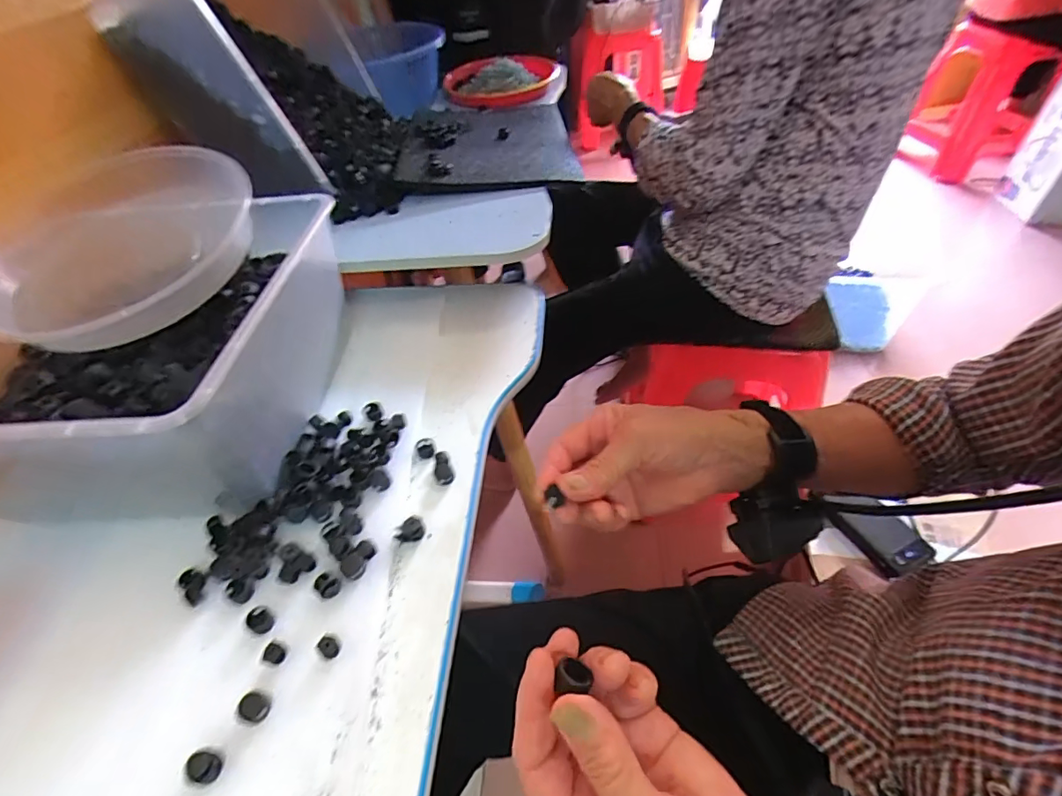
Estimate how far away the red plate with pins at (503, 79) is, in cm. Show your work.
Endpoints: (443, 85), (560, 76)
True span ~ 22.1 cm
Apparent span = sqrt((560 - 443)**2 + (85 - 76)**2) = 117 px
Focal length ~ 500 px
Depth = focal length * true span / apparent span = 500 * 22.1 / 117 = 94.4 cm
